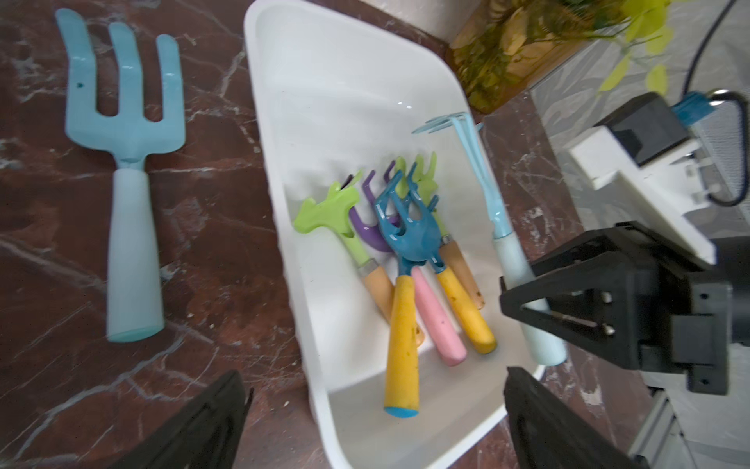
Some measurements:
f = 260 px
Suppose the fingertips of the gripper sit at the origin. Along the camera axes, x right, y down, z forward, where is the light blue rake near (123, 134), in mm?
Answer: -177, -116, 90
